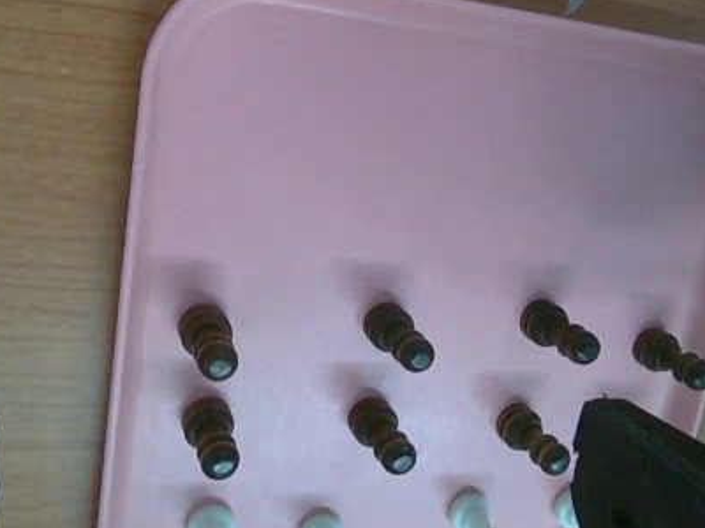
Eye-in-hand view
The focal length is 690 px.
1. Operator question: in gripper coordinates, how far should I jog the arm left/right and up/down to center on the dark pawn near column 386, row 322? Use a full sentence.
It's 1.3 inches to the right and 2.3 inches down in the gripper's frame.
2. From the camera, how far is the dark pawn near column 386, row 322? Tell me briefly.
8.6 inches.
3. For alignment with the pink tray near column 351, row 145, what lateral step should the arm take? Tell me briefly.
Roughly 0.8 inches to the right for the pink tray.
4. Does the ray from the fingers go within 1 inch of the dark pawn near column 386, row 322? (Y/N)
N.
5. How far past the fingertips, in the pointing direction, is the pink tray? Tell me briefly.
5.0 inches ahead.
